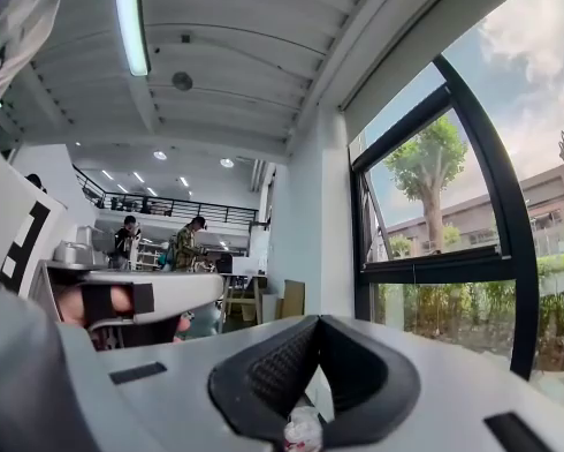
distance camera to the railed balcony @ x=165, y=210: 20.9 feet
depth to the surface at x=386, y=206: 3.1 feet
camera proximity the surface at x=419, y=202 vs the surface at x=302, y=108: The surface at x=419, y=202
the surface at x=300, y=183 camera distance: 5.6 feet
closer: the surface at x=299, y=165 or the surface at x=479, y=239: The surface at x=479, y=239
